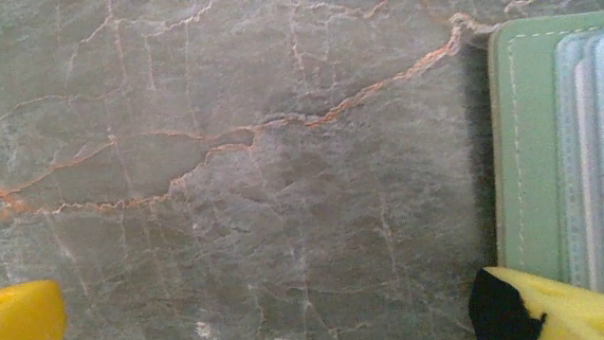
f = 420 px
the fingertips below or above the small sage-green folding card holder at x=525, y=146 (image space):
below
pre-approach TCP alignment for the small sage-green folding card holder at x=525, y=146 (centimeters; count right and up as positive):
5.9, 2.9
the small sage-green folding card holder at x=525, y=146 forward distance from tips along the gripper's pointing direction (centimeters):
1.6
